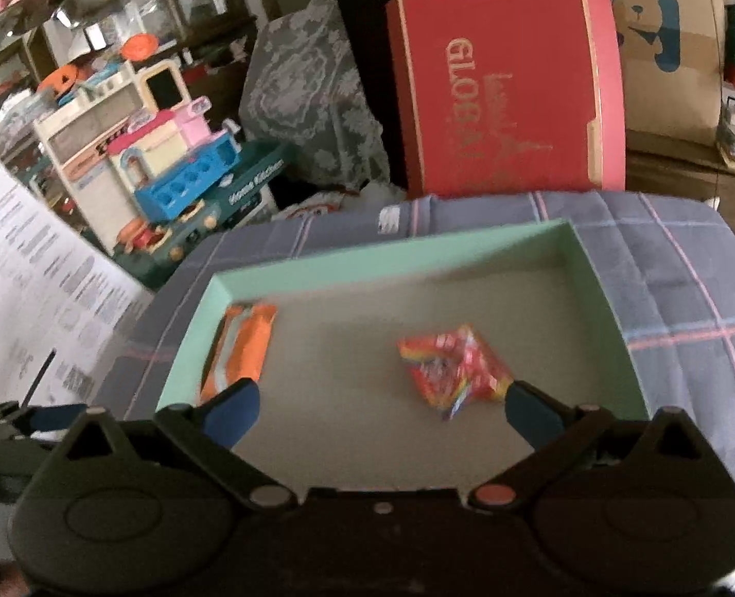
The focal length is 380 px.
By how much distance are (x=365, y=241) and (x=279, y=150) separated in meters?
0.622

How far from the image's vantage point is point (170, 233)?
75.6cm

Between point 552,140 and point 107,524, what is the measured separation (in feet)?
1.857

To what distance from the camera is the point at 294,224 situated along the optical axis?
0.544 meters

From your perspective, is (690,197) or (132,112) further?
(132,112)

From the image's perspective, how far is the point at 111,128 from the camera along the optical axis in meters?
0.687

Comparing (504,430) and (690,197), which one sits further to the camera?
(690,197)

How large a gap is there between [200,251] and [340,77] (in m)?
0.543

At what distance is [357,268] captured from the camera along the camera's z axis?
0.379 metres

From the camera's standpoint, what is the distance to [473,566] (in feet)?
0.132

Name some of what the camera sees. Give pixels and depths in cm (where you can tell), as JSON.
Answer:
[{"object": "shallow mint-green box", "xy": [377, 251], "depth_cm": 36.4}, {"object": "orange snack packet", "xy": [240, 355], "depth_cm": 35.3}, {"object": "large printed white sheet", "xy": [32, 301]}]

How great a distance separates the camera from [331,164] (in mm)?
993

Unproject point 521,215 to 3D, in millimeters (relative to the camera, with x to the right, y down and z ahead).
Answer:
(183, -99, 424)

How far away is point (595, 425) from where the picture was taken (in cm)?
7.0

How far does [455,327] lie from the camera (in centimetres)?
33.6

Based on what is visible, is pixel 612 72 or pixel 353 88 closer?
pixel 612 72

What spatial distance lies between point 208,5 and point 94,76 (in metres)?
0.511

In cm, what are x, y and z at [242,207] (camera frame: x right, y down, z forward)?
(-31.4, -22.8, 90.5)
